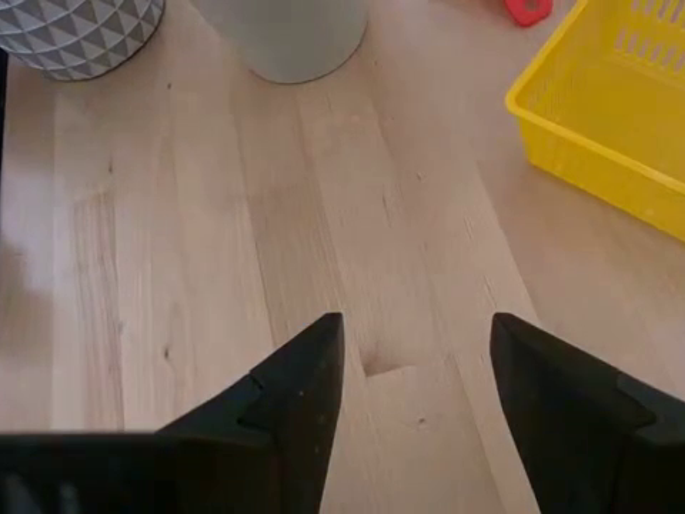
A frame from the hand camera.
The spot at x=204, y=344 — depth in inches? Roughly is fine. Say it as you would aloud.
eleven inches
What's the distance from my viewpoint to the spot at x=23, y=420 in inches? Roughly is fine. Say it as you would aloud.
eleven inches
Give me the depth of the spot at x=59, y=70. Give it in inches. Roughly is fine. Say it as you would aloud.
fourteen inches
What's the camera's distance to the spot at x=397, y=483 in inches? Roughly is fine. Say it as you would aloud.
nine inches
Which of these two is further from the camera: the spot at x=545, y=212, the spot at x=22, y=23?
the spot at x=22, y=23
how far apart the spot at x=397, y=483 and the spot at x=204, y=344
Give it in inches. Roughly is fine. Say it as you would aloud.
five inches
